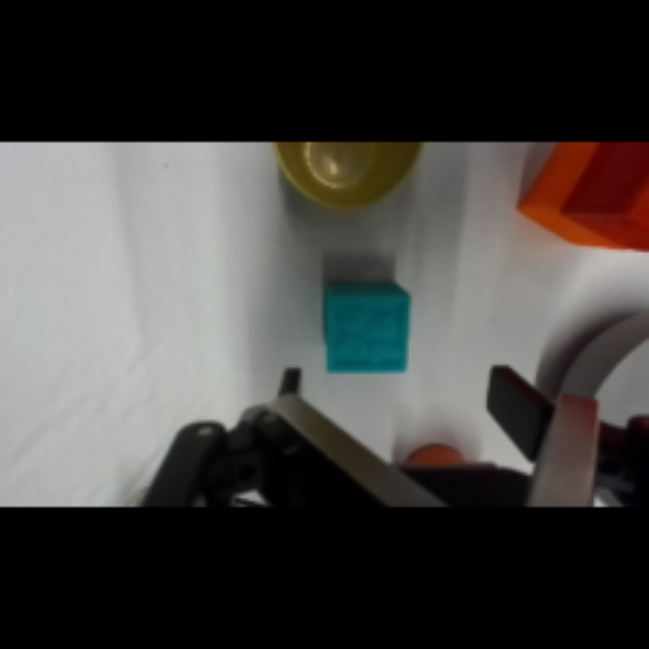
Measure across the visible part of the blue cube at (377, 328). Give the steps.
Physical size ≈ 5.3 cm
Endpoints: (328, 328), (407, 328)
Apparent size = 407 - 328 = 79 px
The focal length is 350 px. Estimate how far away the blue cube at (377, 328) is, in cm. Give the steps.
Distance from the camera = focal length × physical size / apparent size = 350 × 5.3 / 79 = 23.5 cm
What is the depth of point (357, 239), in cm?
26.8
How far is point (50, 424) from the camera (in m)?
0.304
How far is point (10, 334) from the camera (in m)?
0.282
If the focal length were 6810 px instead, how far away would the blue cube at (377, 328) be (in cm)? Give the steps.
Distance from the camera = focal length × physical size / apparent size = 6810 × 5.3 / 79 = 456.9 cm
